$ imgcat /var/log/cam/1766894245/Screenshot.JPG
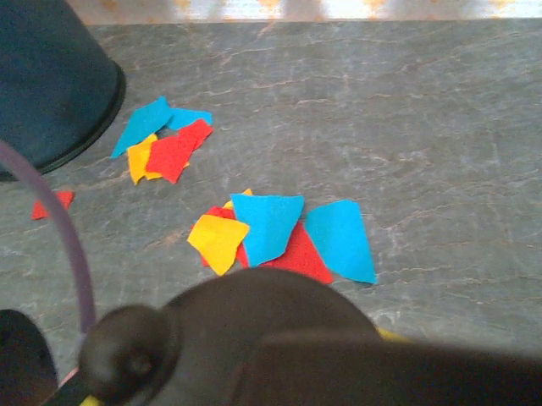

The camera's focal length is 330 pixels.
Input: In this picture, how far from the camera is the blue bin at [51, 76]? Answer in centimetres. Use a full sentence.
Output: Relative to the camera, the blue bin at [51, 76] sits at a depth of 35.2 centimeters.
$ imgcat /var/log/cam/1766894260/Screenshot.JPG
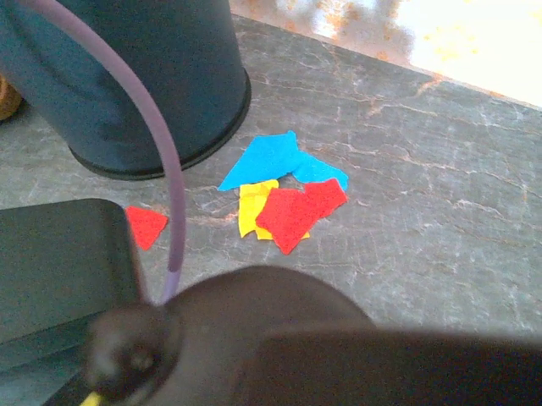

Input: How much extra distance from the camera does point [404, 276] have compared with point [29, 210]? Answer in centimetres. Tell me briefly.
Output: Depth-wise, point [404, 276] exceeds point [29, 210] by 19.1 centimeters.
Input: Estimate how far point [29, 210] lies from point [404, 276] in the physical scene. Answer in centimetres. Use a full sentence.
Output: In the real scene, point [404, 276] and point [29, 210] are separated by 26.8 centimeters, point to point.
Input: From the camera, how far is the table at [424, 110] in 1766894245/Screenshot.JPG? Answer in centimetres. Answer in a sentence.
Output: The distance from the camera to the table at [424, 110] in 1766894245/Screenshot.JPG comes out to 34.5 centimeters.
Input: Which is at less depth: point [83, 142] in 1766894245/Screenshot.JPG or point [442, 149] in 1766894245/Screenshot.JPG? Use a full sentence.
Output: Measured from the camera, the closer of point [83, 142] in 1766894245/Screenshot.JPG and point [442, 149] in 1766894245/Screenshot.JPG is point [442, 149] in 1766894245/Screenshot.JPG.
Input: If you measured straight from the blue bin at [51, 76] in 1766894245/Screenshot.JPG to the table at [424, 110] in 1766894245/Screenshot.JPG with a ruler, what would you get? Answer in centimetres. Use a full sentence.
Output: In the real scene, the blue bin at [51, 76] in 1766894245/Screenshot.JPG and the table at [424, 110] in 1766894245/Screenshot.JPG are separated by 39.9 centimeters, point to point.
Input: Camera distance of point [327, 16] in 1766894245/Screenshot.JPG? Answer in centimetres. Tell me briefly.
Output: Point [327, 16] in 1766894245/Screenshot.JPG is at a depth of 45.0 centimeters.
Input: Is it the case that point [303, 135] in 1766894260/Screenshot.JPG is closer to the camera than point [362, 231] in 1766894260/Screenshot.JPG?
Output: No
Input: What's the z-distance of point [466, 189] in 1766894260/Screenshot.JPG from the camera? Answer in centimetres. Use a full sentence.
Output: From the look of it, point [466, 189] in 1766894260/Screenshot.JPG is 31.6 centimeters from the camera.
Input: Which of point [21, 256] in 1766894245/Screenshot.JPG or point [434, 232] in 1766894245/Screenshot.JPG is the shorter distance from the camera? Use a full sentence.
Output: Weighing point [21, 256] in 1766894245/Screenshot.JPG against point [434, 232] in 1766894245/Screenshot.JPG for camera distance, the nearer is point [434, 232] in 1766894245/Screenshot.JPG.
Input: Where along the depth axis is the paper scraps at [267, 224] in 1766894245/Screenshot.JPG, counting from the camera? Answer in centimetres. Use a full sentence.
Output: The distance from the camera to the paper scraps at [267, 224] in 1766894245/Screenshot.JPG comes out to 31.3 centimeters.
